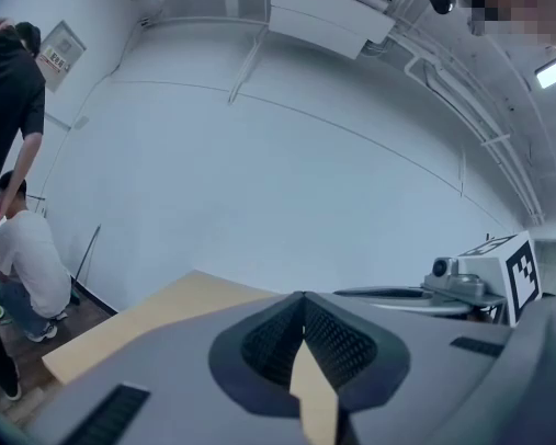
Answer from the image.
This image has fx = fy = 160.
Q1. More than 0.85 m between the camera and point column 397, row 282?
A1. Yes

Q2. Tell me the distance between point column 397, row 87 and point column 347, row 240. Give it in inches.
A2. The distance is about 64.7 in.

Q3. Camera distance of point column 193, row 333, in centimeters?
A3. 6.7 cm or so.

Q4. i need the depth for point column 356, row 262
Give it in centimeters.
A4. Point column 356, row 262 sits about 109.1 cm away.

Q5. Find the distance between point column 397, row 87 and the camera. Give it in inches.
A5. Its depth is about 42.7 in.

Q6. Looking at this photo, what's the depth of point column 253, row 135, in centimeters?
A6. That's 106.5 cm.

